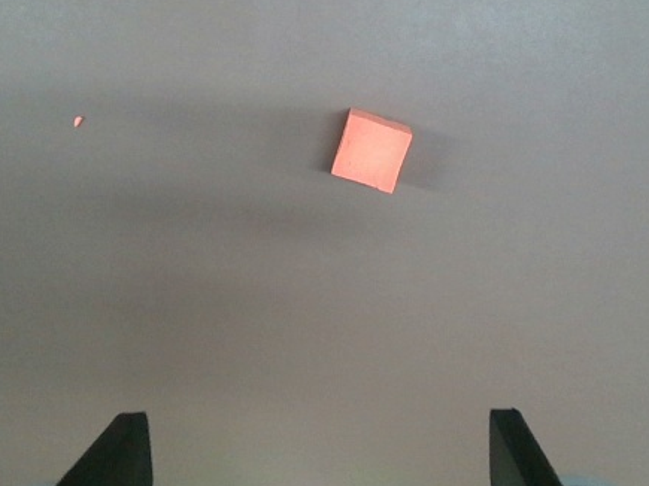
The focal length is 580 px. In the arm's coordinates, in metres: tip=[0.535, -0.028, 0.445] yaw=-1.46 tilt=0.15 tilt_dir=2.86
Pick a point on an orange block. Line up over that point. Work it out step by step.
Orange block: pixel (373, 148)
Going straight down, the gripper lands at: (367, 165)
Offset right in the image ~ 0.006 m
Offset up in the image ~ 0.016 m
Image right, in the arm's axes = (cos(yaw), sin(yaw)) = (cos(-1.46), sin(-1.46)) = (0.111, -0.994)
Image up, in the arm's axes = (-sin(yaw), cos(yaw)) = (0.994, 0.111)
Move = offset right * image right + offset up * image up = 0.006 * (0.111, -0.994) + 0.016 * (0.994, 0.111) = (0.017, -0.004) m
New position = tip + move = (0.535, -0.028) + (0.017, -0.004) = (0.552, -0.032) m
Length of the move = sqrt(0.017**2 + (-0.004)**2) = 0.017 m
Lined up to begin with (within 0.02 m)? 0.017 < 0.02, so yes
